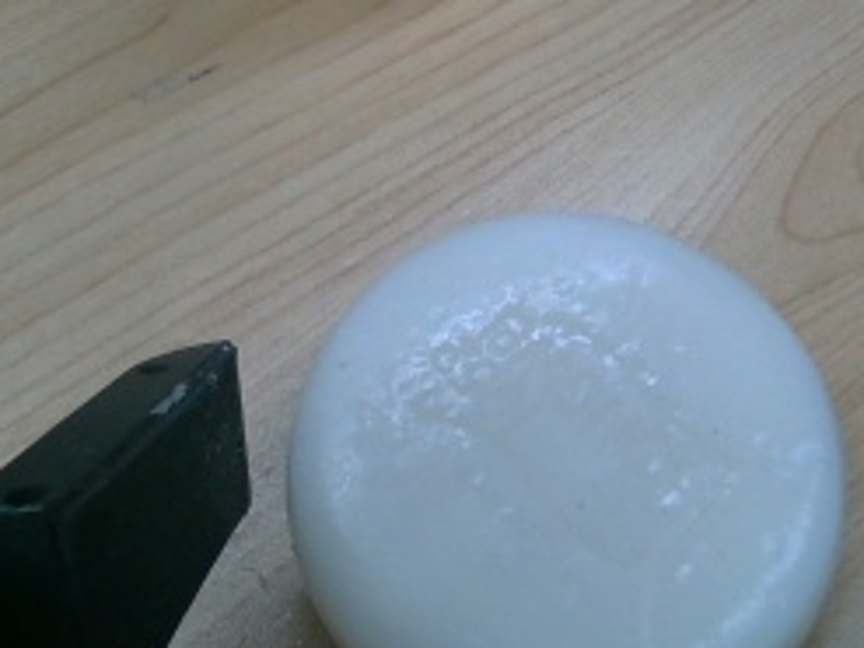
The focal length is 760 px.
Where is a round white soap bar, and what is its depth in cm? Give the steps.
Location: (568, 481)
Edge pixels: (292, 485), (841, 485)
Size in pixels = 841 − 292 = 549 px
Actual size ≈ 6.2 cm
Depth = focal length × actual size ÷ size in pixels = 760 × 6.2 ÷ 549 = 8.6 cm
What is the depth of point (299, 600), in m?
0.11
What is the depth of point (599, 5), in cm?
16.7
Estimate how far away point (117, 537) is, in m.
0.07
